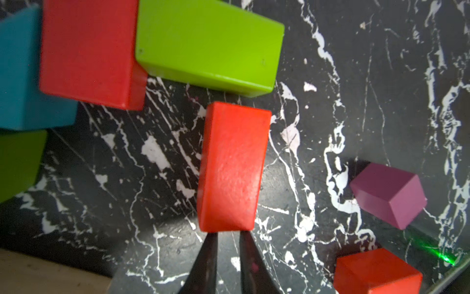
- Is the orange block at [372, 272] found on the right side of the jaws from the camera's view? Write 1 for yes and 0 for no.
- 1
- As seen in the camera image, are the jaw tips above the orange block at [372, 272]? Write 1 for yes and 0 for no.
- 1.
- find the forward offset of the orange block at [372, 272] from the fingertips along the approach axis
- About 0.5 inches.
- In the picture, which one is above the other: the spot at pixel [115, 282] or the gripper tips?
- The gripper tips.
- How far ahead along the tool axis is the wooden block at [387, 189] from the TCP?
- About 1.1 inches.
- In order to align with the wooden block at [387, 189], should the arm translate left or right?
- Right.
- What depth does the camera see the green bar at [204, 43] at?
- About 2.6 inches.
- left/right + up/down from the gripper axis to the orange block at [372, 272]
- 4.7 inches right, 2.4 inches down.
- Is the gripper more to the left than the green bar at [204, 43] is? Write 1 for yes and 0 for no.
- 0
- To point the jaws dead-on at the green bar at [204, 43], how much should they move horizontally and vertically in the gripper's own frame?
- 0.4 inches left, 3.6 inches up.
